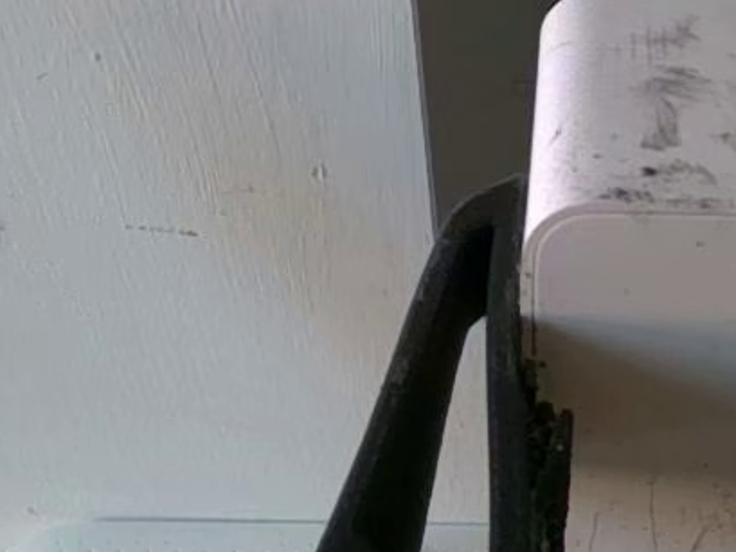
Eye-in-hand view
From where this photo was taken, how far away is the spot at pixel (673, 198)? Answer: approximately 94 mm
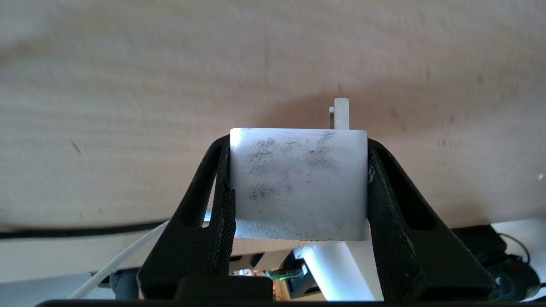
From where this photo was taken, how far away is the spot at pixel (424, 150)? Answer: approximately 229 mm
